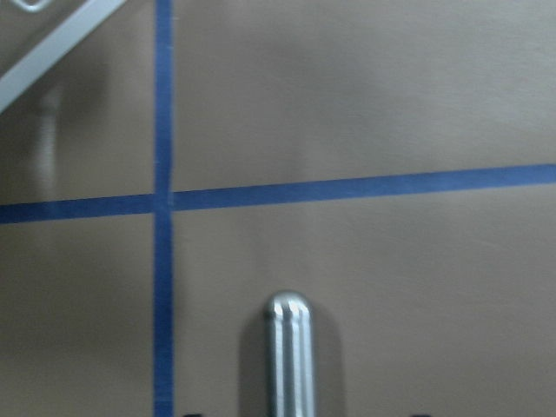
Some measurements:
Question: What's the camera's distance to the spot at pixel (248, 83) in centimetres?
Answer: 21.6cm

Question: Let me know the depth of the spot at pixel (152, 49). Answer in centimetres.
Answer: 22.1cm

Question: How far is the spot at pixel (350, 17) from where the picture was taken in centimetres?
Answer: 21.8cm

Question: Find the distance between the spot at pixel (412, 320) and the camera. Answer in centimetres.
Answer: 19.7cm

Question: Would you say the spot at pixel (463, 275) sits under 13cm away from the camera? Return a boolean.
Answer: False

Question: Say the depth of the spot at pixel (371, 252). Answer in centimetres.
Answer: 20.2cm

